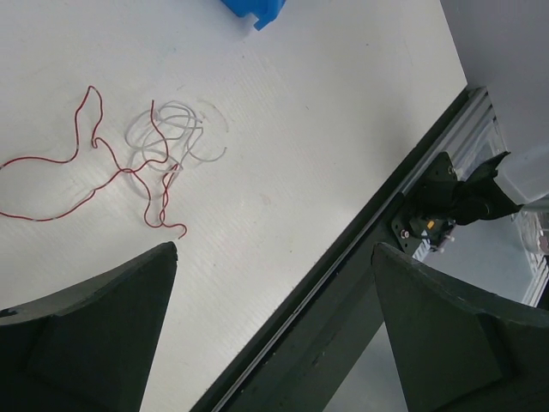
How far off is the surface at (27,357) from whoever took this picture (cm)? Answer: 6.2
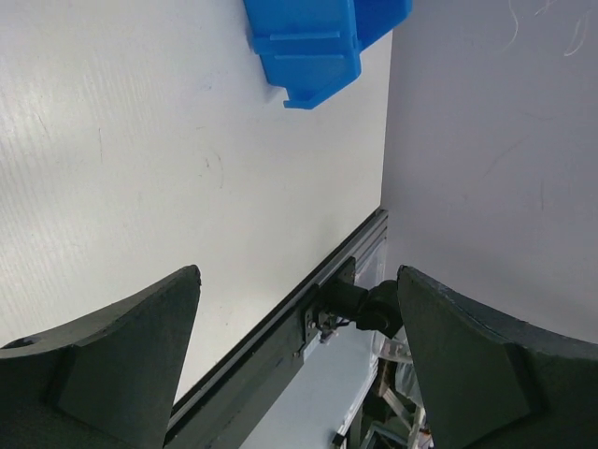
How far off is the surface at (149,417) from whoever took this picture (cm)? Answer: 10.0
